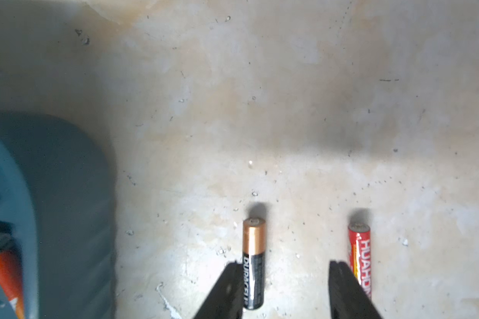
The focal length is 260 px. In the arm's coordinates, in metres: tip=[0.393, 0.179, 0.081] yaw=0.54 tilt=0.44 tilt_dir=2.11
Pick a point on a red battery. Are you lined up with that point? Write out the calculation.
Red battery: pixel (360, 249)
Spot straight below the gripper: (281, 216)
Offset right in the image ≈ 0.046 m
Offset up in the image ≈ -0.014 m
Image right, in the arm's axes = (cos(yaw), sin(yaw)) = (cos(0.54), sin(0.54)) = (0.858, 0.514)
Image up, in the arm's axes = (-sin(yaw), cos(yaw)) = (-0.514, 0.858)
Move = offset right · image right + offset up · image up = 0.046 · (0.858, 0.514) + (-0.014) · (-0.514, 0.858) = (0.047, 0.012) m
Target = tip + move = (0.393, 0.179) + (0.047, 0.012) = (0.440, 0.191) m
Distance to move = √(0.047² + 0.012²) = 0.049 m
Lined up (within 0.02 m)? 0.049 ≥ 0.02, so no
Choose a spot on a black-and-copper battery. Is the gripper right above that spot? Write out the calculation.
Black-and-copper battery: pixel (253, 256)
Spot straight below the gripper: (281, 216)
Offset right in the image ≈ -0.017 m
Offset up in the image ≈ -0.018 m
Image right, in the arm's axes = (cos(yaw), sin(yaw)) = (cos(0.54), sin(0.54)) = (0.858, 0.514)
Image up, in the arm's axes = (-sin(yaw), cos(yaw)) = (-0.514, 0.858)
Move = offset right · image right + offset up · image up = -0.017 · (0.858, 0.514) + (-0.018) · (-0.514, 0.858) = (-0.005, -0.024) m
Target = tip + move = (0.393, 0.179) + (-0.005, -0.024) = (0.388, 0.155) m
Distance to move = √((-0.005)² + (-0.024)²) = 0.025 m
Lined up (within 0.02 m)? 0.025 ≥ 0.02, so no
